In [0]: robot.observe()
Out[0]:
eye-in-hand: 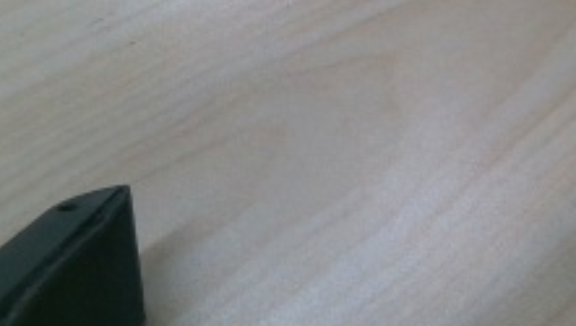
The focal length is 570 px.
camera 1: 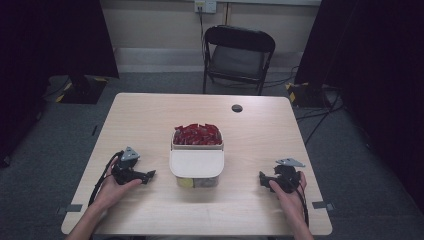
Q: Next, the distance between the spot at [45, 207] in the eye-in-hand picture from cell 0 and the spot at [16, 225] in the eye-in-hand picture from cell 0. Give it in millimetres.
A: ~6 mm
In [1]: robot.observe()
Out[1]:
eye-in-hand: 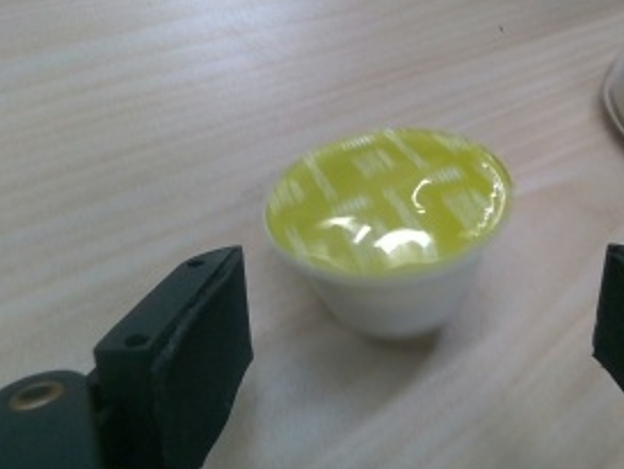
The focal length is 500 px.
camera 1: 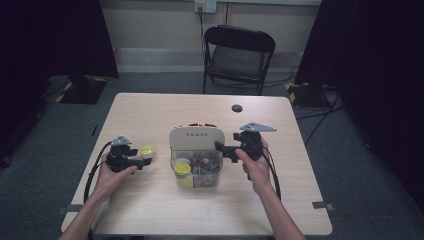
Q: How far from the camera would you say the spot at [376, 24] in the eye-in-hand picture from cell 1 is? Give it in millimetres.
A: ~192 mm
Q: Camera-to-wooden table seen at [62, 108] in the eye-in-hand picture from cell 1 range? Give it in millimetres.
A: ~157 mm
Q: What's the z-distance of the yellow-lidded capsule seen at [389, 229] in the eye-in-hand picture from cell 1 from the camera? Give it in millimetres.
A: ~97 mm
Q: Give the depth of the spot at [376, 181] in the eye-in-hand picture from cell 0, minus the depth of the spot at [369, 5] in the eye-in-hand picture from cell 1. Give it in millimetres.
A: -87 mm
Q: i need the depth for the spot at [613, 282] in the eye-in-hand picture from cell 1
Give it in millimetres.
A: ~81 mm
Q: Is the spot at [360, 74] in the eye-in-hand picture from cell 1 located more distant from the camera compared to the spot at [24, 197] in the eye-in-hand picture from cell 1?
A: yes
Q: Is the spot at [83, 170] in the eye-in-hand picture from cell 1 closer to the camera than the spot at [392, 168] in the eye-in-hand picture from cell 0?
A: no
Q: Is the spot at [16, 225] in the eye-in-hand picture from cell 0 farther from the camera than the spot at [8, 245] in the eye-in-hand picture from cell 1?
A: no
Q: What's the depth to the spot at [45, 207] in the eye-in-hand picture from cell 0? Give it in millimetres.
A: ~112 mm
